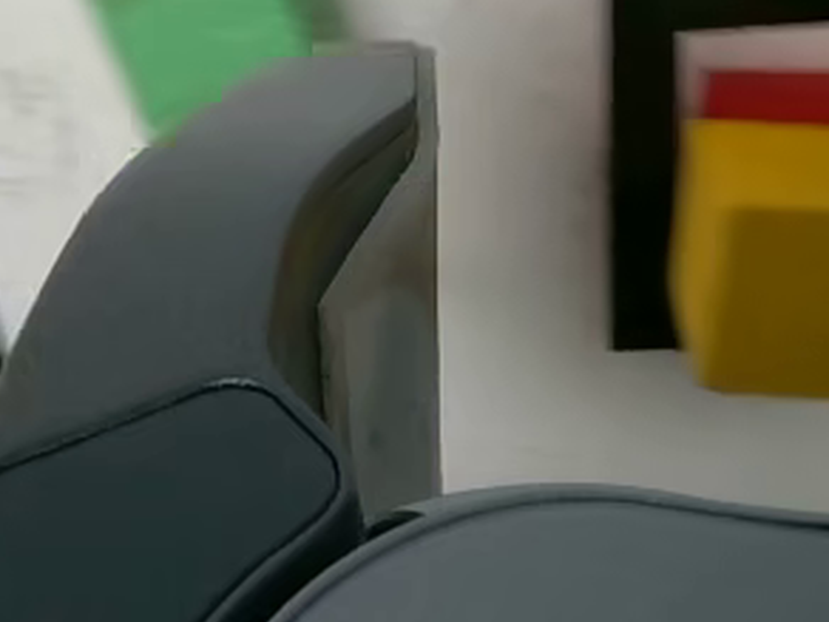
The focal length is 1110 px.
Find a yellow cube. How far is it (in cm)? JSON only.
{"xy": [810, 248], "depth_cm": 20.8}
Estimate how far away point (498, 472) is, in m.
0.321
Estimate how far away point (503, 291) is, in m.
0.294
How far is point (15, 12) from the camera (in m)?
0.272
